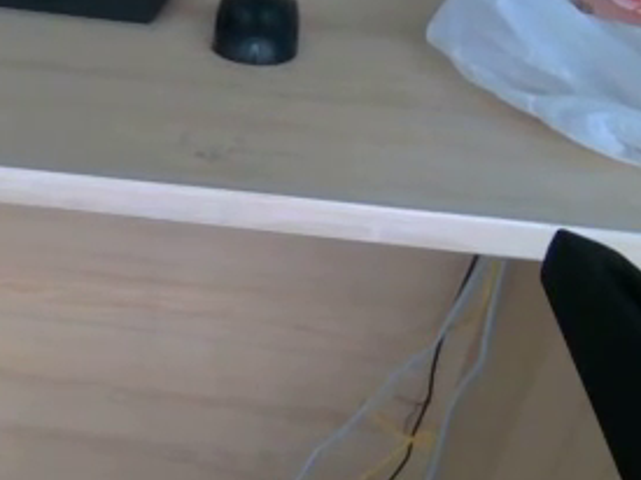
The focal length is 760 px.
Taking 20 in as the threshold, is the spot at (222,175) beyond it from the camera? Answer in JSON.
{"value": false}
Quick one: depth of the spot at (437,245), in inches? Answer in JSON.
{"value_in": 13.2}
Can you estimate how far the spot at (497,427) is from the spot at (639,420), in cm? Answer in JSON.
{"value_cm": 76.6}
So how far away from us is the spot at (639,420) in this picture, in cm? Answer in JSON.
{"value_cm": 10.7}
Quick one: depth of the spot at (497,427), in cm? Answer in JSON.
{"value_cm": 83.8}
